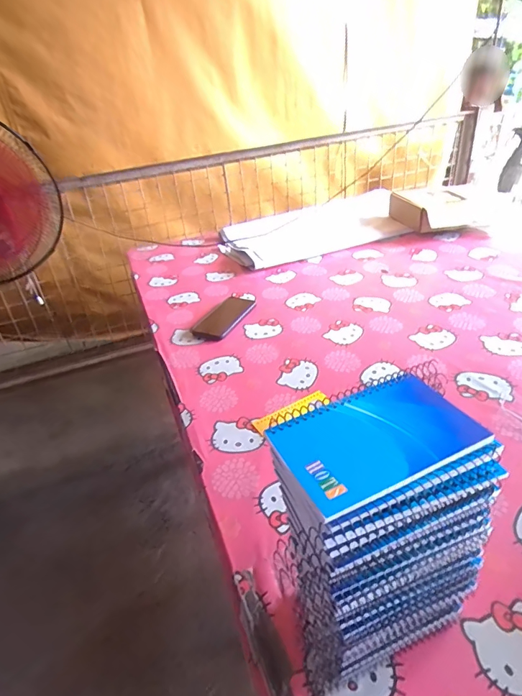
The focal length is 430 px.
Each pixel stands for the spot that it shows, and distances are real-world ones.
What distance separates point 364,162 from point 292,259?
718 mm

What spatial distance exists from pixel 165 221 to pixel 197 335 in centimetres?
71.1

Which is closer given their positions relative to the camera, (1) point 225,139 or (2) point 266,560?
(2) point 266,560

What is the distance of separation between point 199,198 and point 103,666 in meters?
1.45

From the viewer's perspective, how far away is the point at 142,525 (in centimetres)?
156.3

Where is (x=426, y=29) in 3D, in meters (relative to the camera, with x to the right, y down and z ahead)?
(0.642, -1.240, 1.675)

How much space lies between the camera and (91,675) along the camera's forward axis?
1214mm

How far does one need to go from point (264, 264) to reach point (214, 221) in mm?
452

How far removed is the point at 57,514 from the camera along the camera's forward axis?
164.4 centimetres

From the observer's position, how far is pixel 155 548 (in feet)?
4.78

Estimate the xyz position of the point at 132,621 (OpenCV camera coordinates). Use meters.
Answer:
(-0.390, 0.831, 1.307)

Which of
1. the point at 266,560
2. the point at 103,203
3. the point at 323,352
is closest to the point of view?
the point at 266,560

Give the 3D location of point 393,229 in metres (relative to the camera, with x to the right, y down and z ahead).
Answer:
(0.401, -0.359, 1.300)

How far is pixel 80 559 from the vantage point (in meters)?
1.50

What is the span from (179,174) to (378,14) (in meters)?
0.98

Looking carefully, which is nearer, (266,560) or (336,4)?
(266,560)

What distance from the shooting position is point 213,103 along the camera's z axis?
1.51 metres

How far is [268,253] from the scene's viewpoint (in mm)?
1185

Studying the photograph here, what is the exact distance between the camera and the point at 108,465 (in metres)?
1.71

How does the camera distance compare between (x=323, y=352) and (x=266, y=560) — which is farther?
(x=323, y=352)

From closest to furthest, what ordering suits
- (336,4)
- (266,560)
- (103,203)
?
(266,560), (103,203), (336,4)

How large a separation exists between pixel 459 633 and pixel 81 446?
5.032 ft

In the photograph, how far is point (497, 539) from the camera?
1.569 ft
